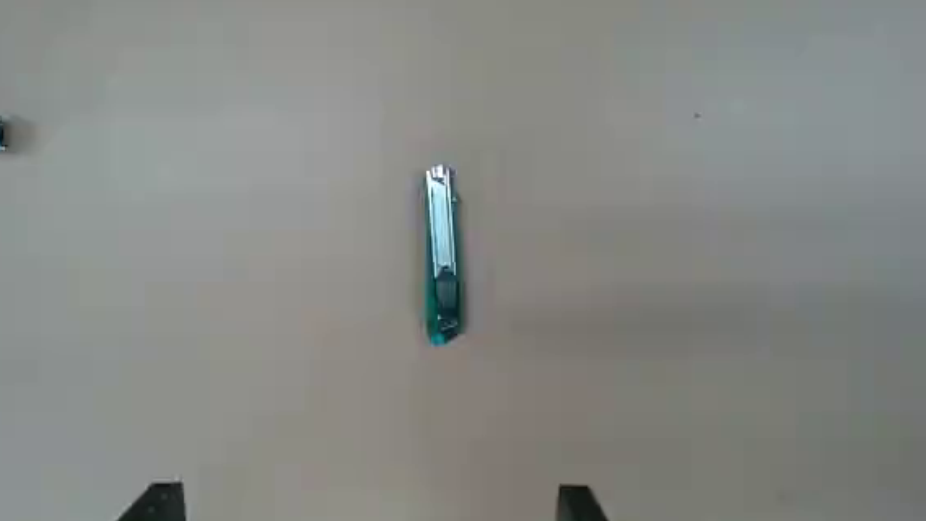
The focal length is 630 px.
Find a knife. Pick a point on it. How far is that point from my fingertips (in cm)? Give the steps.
Where the fingertips would meet: pixel (374, 495), depth ≈ 15.6 cm
Knife: pixel (440, 251), depth ≈ 60.5 cm
Forward = object depth - fingertip depth = 60.5 - 15.6 = 44.9 cm
Right of the fingertips ≈ 3.9 cm
Down from the fingertips ≈ -8.8 cm
Distance = √(forward² + right² + down²) = √(44.9² + 3.9² + (-8.8)²) = 45.9 cm
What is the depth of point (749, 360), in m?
0.622
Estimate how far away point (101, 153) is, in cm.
61.3
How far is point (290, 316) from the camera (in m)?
0.633
